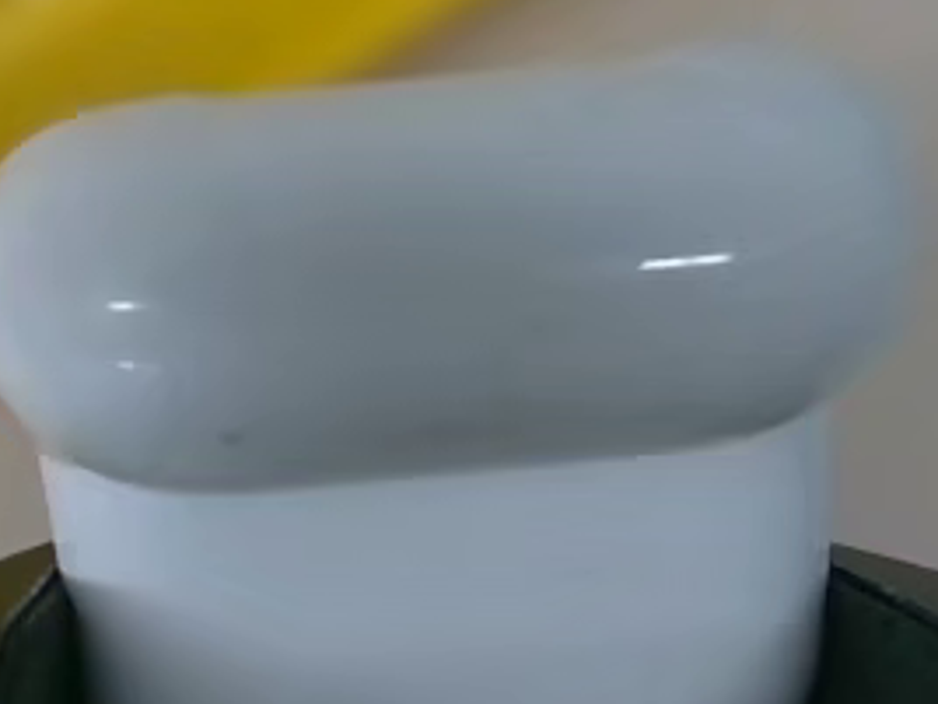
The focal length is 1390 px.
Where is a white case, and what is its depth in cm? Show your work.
Pixel: (446, 443)
Edges: (43, 486), (820, 416)
Apparent size = √((820 − 43)² + (486 − 416)²) = 780 px
Actual size ≈ 4.7 cm
Depth = focal length × actual size / apparent size = 1390 × 4.7 / 780 = 8.4 cm
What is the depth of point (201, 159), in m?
0.074
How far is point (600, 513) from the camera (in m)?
0.082
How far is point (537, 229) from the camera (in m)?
0.072
